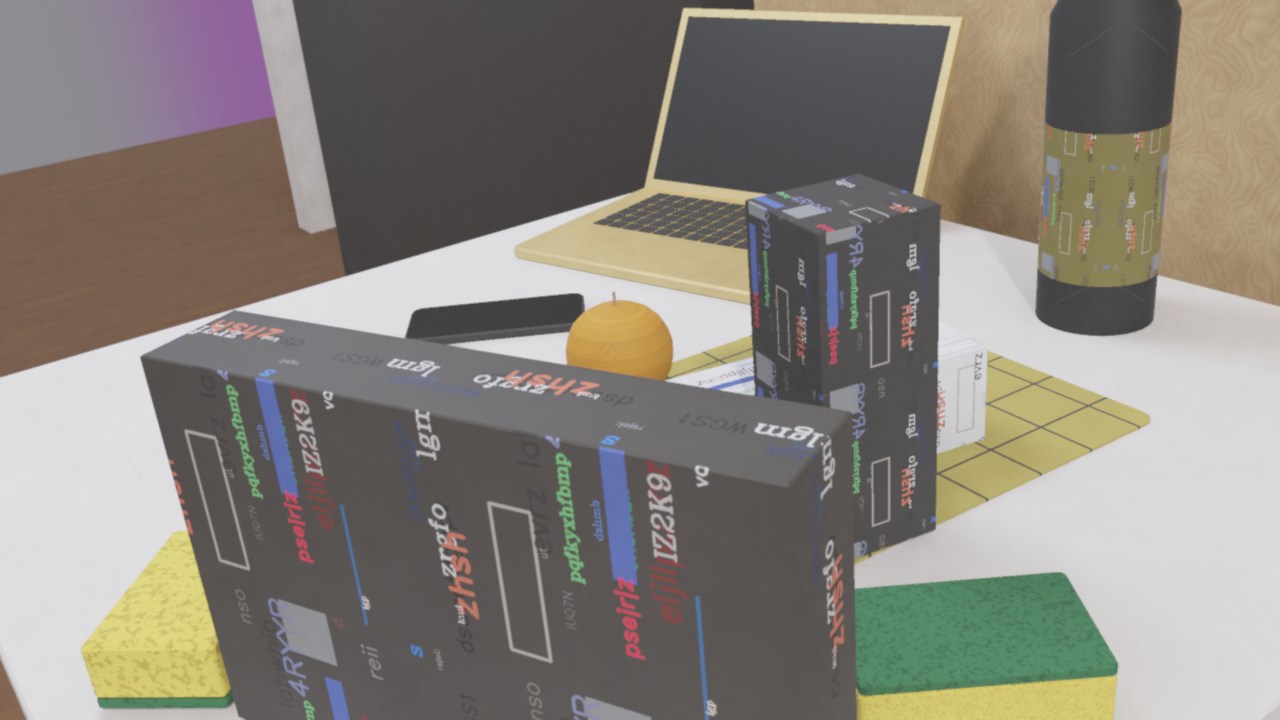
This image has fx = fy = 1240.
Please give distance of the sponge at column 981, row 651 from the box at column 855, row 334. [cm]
17.0
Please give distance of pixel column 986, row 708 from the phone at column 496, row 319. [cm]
60.4
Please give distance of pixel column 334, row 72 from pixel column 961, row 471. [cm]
146.8
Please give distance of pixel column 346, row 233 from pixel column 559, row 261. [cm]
105.9
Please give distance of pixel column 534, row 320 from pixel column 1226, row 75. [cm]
59.6
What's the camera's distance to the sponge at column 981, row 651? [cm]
55.4
